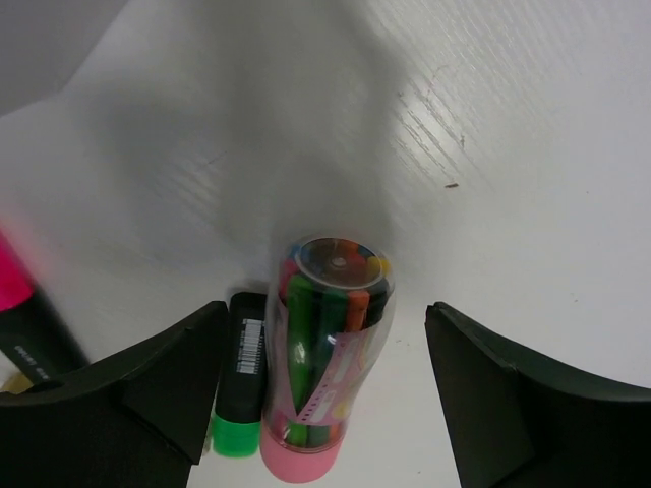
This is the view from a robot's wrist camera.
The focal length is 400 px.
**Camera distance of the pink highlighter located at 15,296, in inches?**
6.4 in

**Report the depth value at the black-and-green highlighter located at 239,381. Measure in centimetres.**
19.3 cm

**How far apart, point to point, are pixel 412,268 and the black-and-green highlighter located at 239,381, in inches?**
3.9 in

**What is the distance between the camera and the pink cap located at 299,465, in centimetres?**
18.4 cm

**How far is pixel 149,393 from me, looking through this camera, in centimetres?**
8.5 cm

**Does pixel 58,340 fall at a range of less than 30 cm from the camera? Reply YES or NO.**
YES

